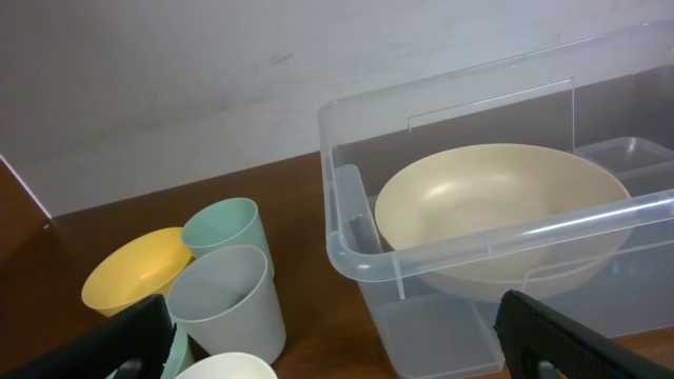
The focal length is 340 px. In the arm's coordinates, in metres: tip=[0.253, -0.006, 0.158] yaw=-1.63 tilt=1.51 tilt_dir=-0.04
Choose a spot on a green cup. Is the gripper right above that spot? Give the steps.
Green cup: pixel (225, 225)
Where the gripper would land: below the image
Error right in the image ≈ -0.147 m
Error up in the image ≈ 0.229 m
Image right, in the arm's axes = (cos(yaw), sin(yaw)) = (cos(-1.63), sin(-1.63)) = (-0.059, -0.998)
Image up, in the arm's axes = (-sin(yaw), cos(yaw)) = (0.998, -0.059)
Move = error right × image right + error up × image up = -0.147 × (-0.059, -0.998) + 0.229 × (0.998, -0.059) = (0.237, 0.133) m
New position = tip + move = (0.253, -0.006) + (0.237, 0.133) = (0.490, 0.127) m
Distance to move = √(0.237² + 0.133²) = 0.272 m
Lined up (within 0.02 m)? 0.272 ≥ 0.02, so no
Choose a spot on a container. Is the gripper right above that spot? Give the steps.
Container: pixel (576, 98)
Where the gripper would land: below the image
Error right in the image ≈ 0.261 m
Error up in the image ≈ 0.328 m
Image right, in the arm's axes = (cos(yaw), sin(yaw)) = (cos(-1.63), sin(-1.63)) = (-0.059, -0.998)
Image up, in the arm's axes = (-sin(yaw), cos(yaw)) = (0.998, -0.059)
Move = error right × image right + error up × image up = 0.261 × (-0.059, -0.998) + 0.328 × (0.998, -0.059) = (0.312, -0.280) m
New position = tip + move = (0.253, -0.006) + (0.312, -0.280) = (0.565, -0.286) m
Distance to move = √(0.312² + (-0.280)²) = 0.419 m
Lined up (within 0.02 m)? 0.419 ≥ 0.02, so no
